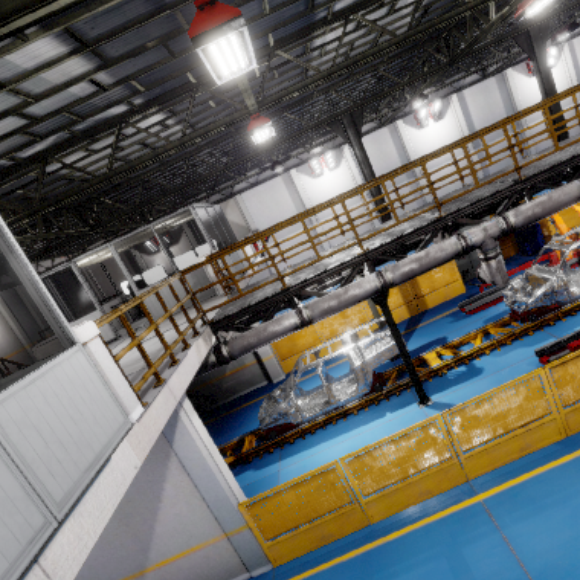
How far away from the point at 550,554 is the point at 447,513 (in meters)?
1.96

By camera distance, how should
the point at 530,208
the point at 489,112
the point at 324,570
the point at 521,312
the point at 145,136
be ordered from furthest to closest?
1. the point at 489,112
2. the point at 145,136
3. the point at 521,312
4. the point at 530,208
5. the point at 324,570

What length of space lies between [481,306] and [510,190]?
19.6 feet

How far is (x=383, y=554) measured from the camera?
776 cm

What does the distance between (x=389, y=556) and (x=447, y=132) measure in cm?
3156

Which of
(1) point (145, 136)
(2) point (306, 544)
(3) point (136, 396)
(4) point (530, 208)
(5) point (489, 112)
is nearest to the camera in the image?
(3) point (136, 396)

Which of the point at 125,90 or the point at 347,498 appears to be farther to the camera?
the point at 125,90

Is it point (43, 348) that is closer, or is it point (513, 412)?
point (43, 348)

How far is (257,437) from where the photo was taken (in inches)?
580

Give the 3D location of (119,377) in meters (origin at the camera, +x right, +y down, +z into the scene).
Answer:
(-2.18, 1.19, 6.59)

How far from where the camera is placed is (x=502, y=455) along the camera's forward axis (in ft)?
27.6

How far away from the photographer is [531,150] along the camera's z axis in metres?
33.6

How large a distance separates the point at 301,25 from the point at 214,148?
10438 millimetres

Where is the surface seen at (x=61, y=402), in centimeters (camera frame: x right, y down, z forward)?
(-230, 118, 520)

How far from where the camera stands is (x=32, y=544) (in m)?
3.94

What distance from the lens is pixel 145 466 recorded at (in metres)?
8.51

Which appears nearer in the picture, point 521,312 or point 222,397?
point 521,312

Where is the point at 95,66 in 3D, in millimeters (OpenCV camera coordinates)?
(-3185, -3673, 9040)

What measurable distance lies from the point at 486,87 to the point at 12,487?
3637 centimetres

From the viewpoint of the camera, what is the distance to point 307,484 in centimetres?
854

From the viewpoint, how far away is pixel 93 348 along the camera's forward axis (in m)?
6.34

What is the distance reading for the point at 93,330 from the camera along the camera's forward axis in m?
6.50

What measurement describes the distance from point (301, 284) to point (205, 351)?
2.70 meters
